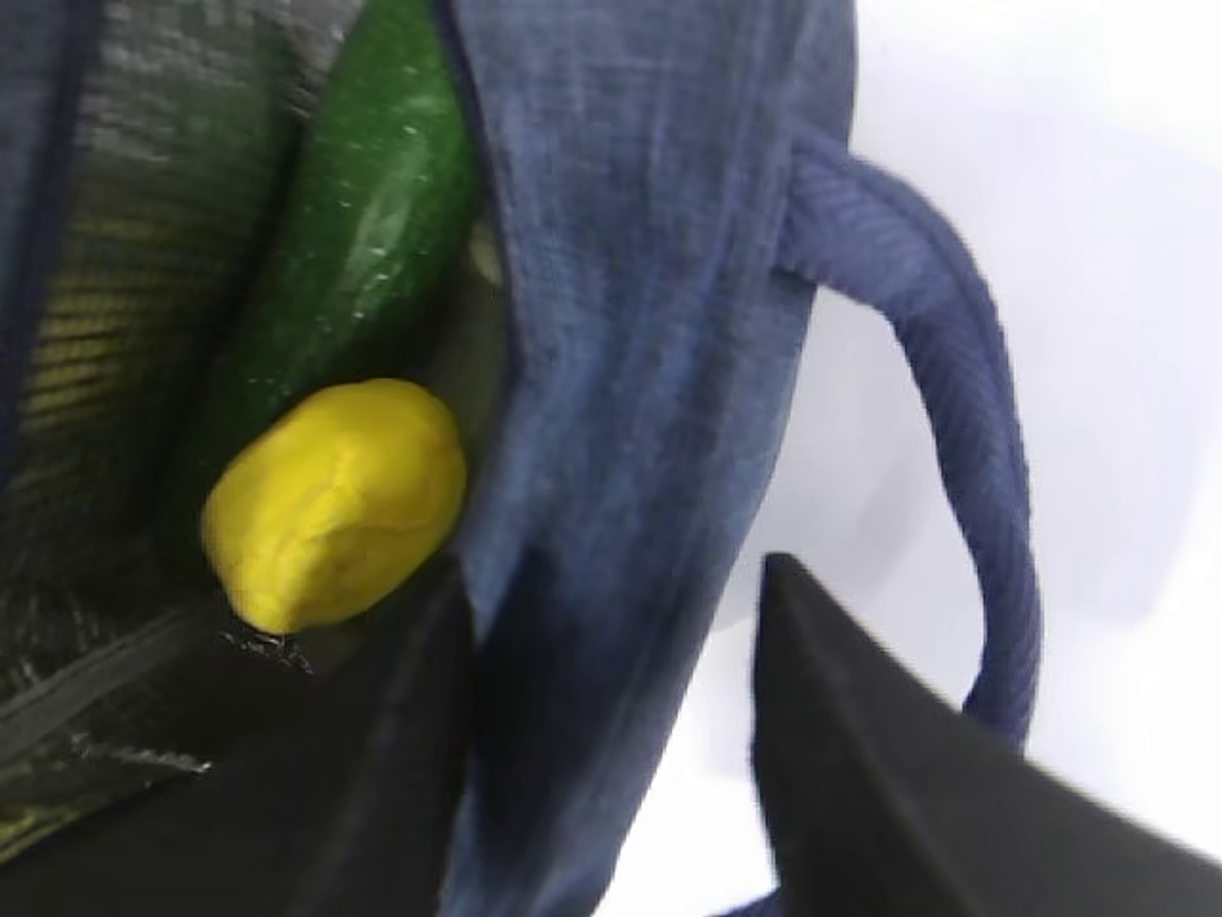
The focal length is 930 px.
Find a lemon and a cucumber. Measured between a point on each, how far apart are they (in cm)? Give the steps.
Lemon: pixel (340, 497), depth ≈ 18.4 cm
Cucumber: pixel (384, 199), depth ≈ 20.4 cm
Difference across the image ≈ 6.3 cm
Depth difference = 20.4 - 18.4 = 2.0 cm
Total distance = √(difference across the image² + depth difference²) = √(6.3² + 2.0²) = 6.6 cm
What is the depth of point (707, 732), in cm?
26.4
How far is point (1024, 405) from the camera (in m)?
0.23
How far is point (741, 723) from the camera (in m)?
0.26
